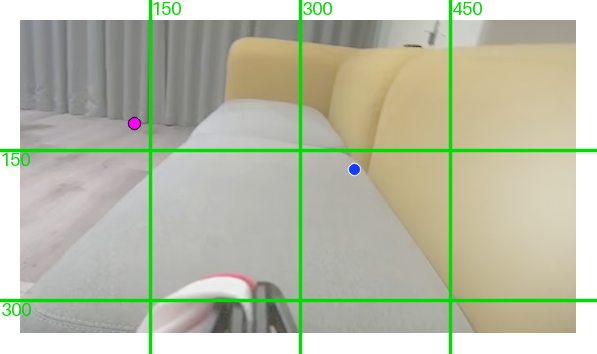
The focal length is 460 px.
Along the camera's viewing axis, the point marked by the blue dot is 125.3 centimeters out.
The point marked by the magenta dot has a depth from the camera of 339.9 centimeters.
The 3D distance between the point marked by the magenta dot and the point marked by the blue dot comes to 255.9 centimeters.
